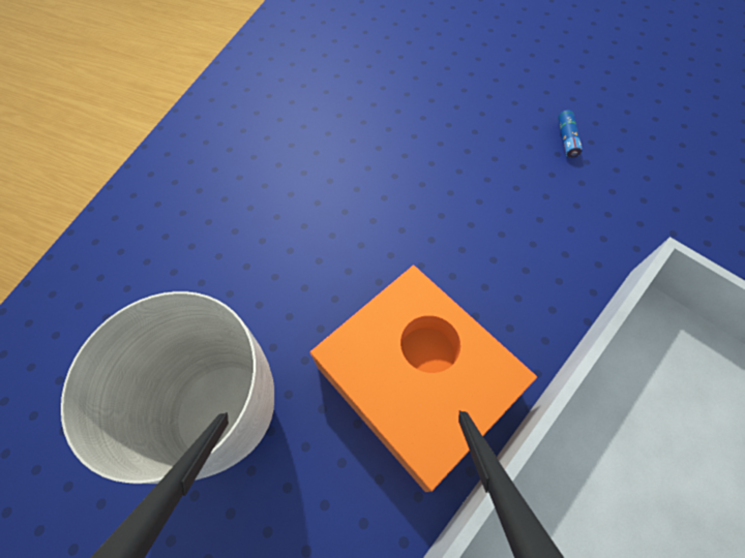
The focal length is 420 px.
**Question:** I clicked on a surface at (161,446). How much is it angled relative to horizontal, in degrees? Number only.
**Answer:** 74

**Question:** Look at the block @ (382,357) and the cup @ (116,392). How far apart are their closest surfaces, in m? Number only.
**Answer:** 0.028

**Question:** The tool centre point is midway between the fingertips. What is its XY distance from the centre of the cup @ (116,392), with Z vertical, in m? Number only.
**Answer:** 0.100

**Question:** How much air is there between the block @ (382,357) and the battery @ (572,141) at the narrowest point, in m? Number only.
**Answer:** 0.207

